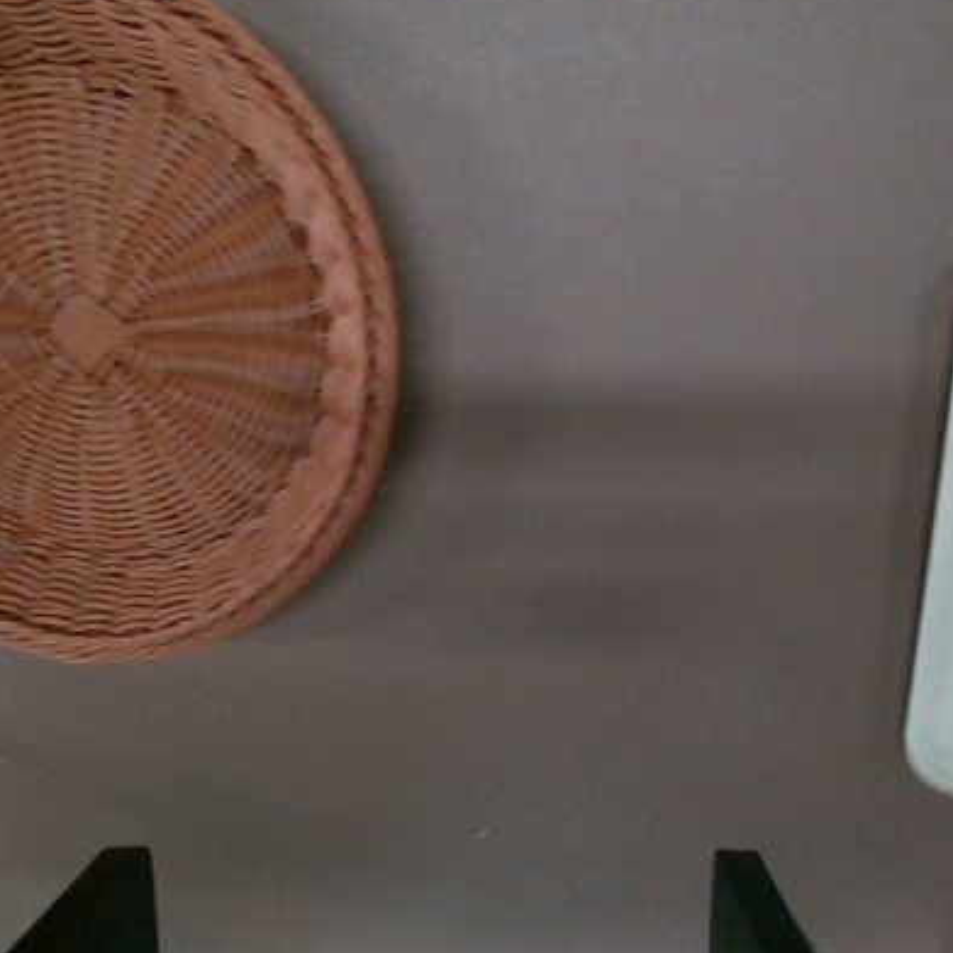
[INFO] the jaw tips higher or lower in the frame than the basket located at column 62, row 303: lower
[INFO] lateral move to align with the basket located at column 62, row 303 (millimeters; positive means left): 188
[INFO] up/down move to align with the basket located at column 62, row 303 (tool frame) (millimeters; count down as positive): -123
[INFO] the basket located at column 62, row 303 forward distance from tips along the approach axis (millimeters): 285
